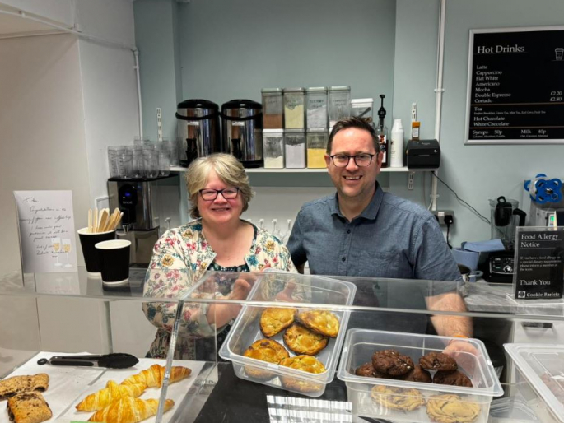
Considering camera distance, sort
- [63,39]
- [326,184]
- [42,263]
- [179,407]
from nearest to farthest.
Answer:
[179,407]
[42,263]
[63,39]
[326,184]

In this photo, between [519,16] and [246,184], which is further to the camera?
[519,16]

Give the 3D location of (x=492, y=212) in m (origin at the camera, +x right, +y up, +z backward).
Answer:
(1.42, -0.01, -3.02)

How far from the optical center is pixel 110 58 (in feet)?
9.93

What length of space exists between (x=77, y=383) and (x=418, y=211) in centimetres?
130

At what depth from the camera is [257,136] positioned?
3.16m

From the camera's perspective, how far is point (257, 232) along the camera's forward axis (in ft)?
6.19

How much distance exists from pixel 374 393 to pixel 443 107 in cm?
243

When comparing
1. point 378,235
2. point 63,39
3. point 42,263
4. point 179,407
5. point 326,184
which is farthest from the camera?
point 326,184

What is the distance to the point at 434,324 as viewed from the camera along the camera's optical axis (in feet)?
3.75

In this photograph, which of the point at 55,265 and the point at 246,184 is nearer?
the point at 55,265

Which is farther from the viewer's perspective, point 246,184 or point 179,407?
point 246,184

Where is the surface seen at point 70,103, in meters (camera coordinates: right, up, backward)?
(-1.28, 0.65, -2.75)

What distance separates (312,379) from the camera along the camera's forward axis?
105cm

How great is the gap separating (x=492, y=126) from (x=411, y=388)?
8.07 ft

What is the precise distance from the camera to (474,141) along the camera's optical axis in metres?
2.99

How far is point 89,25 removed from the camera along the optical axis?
2747mm

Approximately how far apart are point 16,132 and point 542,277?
296 centimetres

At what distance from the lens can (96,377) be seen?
4.31 feet

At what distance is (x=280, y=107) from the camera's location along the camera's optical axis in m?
3.13

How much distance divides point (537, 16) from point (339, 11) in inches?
49.9

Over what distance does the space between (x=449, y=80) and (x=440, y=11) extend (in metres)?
0.43

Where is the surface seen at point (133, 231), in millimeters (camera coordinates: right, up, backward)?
(-979, -133, -3004)
